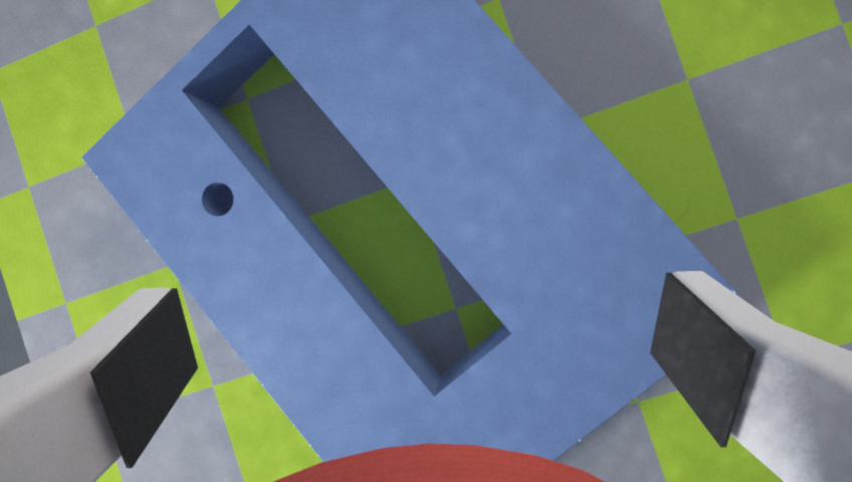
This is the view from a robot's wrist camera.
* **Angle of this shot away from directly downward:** 7°
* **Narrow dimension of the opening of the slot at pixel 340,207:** 4 cm
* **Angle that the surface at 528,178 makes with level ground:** 0°
